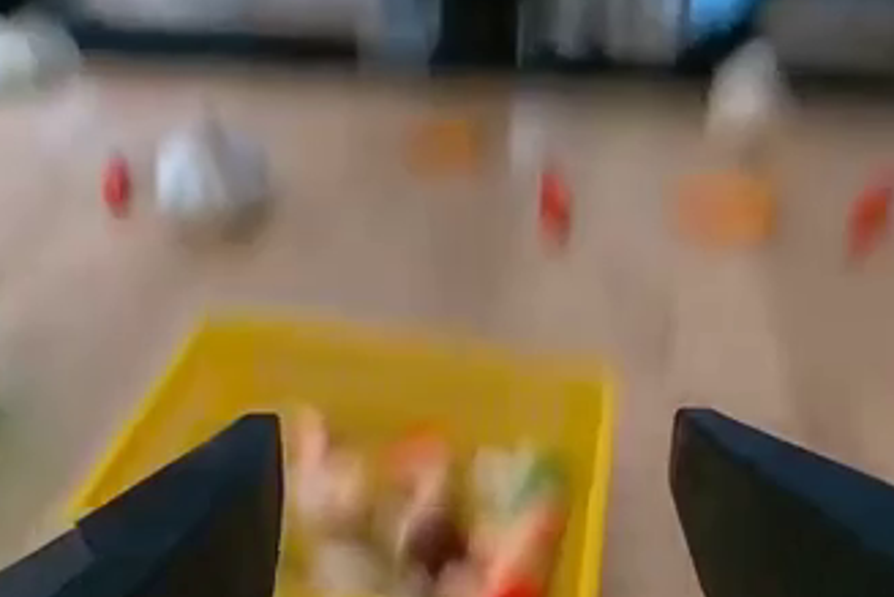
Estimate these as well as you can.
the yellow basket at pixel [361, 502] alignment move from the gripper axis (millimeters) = left: 21 / down: 108
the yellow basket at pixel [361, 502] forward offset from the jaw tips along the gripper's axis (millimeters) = 162
